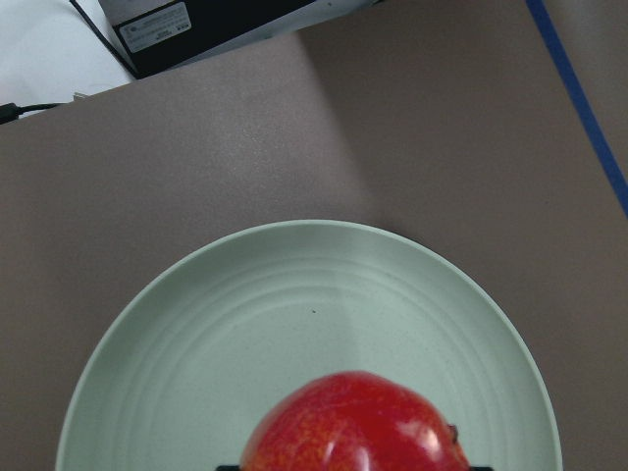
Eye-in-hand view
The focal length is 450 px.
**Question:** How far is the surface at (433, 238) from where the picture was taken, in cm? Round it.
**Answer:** That's 27 centimeters.

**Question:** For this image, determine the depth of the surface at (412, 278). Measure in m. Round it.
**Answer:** 0.24 meters.

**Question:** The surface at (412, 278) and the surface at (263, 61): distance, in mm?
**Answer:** Roughly 161 millimeters.

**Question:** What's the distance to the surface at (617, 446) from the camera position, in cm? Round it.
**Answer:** The surface at (617, 446) sits about 25 centimeters away.

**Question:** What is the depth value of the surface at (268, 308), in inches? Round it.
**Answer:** 10 inches or so.

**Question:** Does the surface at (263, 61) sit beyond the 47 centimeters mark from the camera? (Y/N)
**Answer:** N

